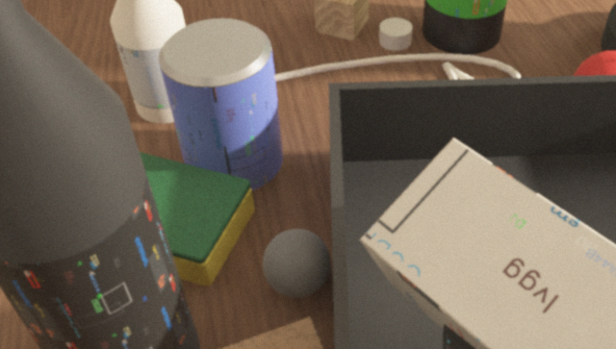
Camera-to-bottle at (144, 35) range in mm? No need to be exact.
496 millimetres
Give me the depth of the cap at (395, 33). Give it in mm. No need to be exact.
603 millimetres
Which is nearer to us in this shot, the spot at pixel (559, 121) or the spot at pixel (563, 215)?
the spot at pixel (563, 215)
Estimate the true distance between the bottle at (144, 35) and the can at (224, 98). Give it in mm. No need to be exact.
110 millimetres
How far apart, point to point, are the spot at pixel (587, 120) and the cap at (395, 33) in mm? No need to be exact.
199 millimetres
Looking at this photo, what's the depth of the spot at pixel (327, 317) in mm? No need to be exact.
423 millimetres
In three-dimensional space, how far apart are the spot at pixel (563, 215) and the spot at pixel (280, 281) in mm? No need to be exact.
179 millimetres
Check which of the can at (224, 98) and the spot at pixel (324, 123) is farther from the camera.
the spot at pixel (324, 123)
